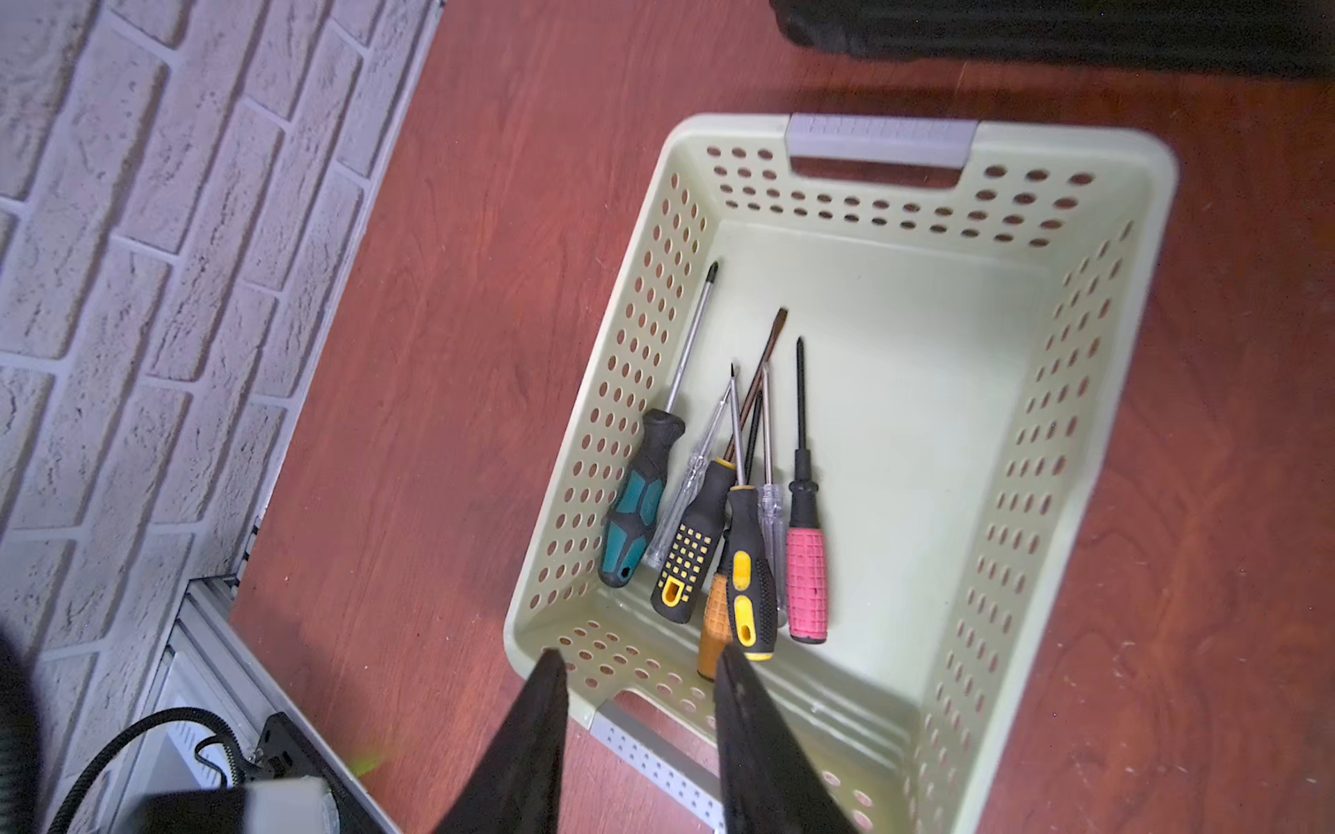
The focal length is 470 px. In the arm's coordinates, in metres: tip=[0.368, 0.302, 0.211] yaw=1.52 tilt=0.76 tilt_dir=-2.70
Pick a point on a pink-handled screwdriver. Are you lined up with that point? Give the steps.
Pink-handled screwdriver: at (805, 570)
Spot straight below the gripper: (787, 571)
Error right in the image: about 0.010 m
Error up in the image: about 0.001 m
Image right, in the arm's axes = (cos(yaw), sin(yaw)) = (cos(1.52), sin(1.52)) = (0.051, 0.999)
Image up, in the arm's axes = (-sin(yaw), cos(yaw)) = (-0.999, 0.051)
Move = error right * image right + error up * image up = 0.010 * (0.051, 0.999) + 0.001 * (-0.999, 0.051) = (0.000, 0.010) m
Target = tip + move = (0.368, 0.302) + (0.000, 0.010) = (0.368, 0.312) m
Length of the move = sqrt(0.000^2 + 0.010^2) = 0.010 m
Lined up (within 0.02 m)? 0.010 < 0.02, so yes
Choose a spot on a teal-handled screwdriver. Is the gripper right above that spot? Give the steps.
Teal-handled screwdriver: at (640, 506)
Spot straight below the gripper: (787, 571)
Error right in the image: about -0.086 m
Error up in the image: about 0.033 m
Image right, in the arm's axes = (cos(yaw), sin(yaw)) = (cos(1.52), sin(1.52)) = (0.051, 0.999)
Image up, in the arm's axes = (-sin(yaw), cos(yaw)) = (-0.999, 0.051)
Move = error right * image right + error up * image up = -0.086 * (0.051, 0.999) + 0.033 * (-0.999, 0.051) = (-0.037, -0.084) m
Target = tip + move = (0.368, 0.302) + (-0.037, -0.084) = (0.331, 0.218) m
Length of the move = sqrt((-0.037)^2 + (-0.084)^2) = 0.092 m
Lined up (within 0.02 m)? 0.092 >= 0.02, so no
